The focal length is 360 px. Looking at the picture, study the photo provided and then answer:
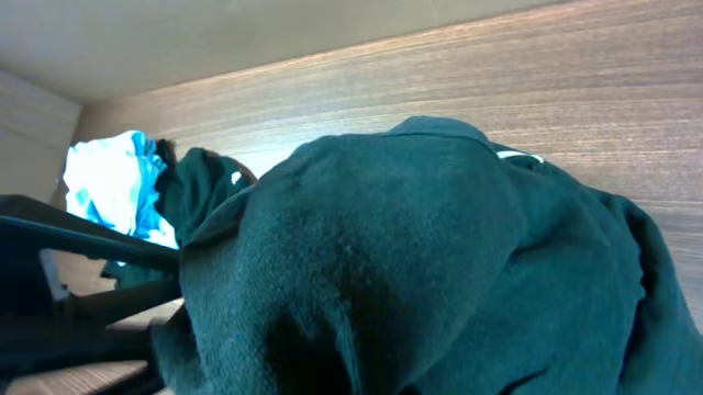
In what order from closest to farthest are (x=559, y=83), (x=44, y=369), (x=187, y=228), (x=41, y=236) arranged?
(x=44, y=369)
(x=41, y=236)
(x=559, y=83)
(x=187, y=228)

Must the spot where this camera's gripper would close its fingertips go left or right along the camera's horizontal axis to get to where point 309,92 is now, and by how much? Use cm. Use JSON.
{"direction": "left", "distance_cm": 5.4}

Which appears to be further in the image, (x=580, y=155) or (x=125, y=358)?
(x=580, y=155)

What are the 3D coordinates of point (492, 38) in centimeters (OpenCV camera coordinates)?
(15.9, -17.3, 39.0)

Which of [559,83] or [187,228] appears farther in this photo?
[187,228]

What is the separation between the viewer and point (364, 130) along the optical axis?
0.44 metres

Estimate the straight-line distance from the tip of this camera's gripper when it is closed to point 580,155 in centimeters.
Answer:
32.0

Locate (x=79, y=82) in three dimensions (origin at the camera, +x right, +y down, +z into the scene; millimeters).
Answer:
(-528, -223, 693)

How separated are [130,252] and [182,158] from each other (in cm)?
45.7

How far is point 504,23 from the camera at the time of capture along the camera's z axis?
1.273ft

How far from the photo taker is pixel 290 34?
470 millimetres

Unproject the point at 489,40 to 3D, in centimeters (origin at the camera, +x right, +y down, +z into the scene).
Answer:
(15.6, -17.3, 39.1)

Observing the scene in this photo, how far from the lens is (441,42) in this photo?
1.372 feet

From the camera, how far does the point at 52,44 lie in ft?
1.85

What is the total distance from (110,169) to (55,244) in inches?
18.56

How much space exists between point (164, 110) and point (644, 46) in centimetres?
68.9

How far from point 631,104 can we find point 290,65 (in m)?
0.41

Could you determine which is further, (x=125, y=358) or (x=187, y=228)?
(x=187, y=228)

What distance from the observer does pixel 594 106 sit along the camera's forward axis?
1.073ft

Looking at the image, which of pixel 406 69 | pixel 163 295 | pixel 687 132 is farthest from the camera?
pixel 406 69

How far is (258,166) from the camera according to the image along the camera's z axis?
0.50 m

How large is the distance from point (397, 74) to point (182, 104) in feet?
1.31

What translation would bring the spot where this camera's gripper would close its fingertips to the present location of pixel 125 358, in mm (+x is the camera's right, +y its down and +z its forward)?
(-67, 14, 11)

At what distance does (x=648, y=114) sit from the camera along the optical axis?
30.7cm

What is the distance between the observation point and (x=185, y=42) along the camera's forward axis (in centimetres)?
51.7

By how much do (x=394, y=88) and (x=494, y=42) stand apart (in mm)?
119
